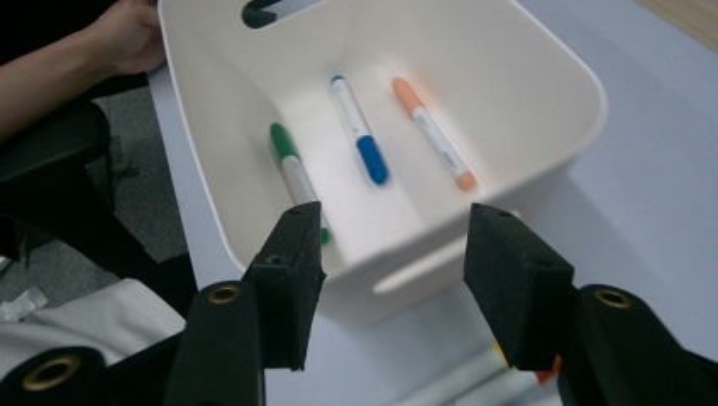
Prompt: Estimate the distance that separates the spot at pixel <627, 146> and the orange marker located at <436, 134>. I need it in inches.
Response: Roughly 6.3 in.

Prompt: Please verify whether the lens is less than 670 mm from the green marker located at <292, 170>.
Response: yes

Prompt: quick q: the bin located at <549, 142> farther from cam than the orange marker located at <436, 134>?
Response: no

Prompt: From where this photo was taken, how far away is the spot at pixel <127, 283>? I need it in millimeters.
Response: 418 mm.

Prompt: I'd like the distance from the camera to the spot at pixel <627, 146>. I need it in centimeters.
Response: It's 30.6 cm away.

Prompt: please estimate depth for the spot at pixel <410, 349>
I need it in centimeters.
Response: I'd estimate 26.1 cm.

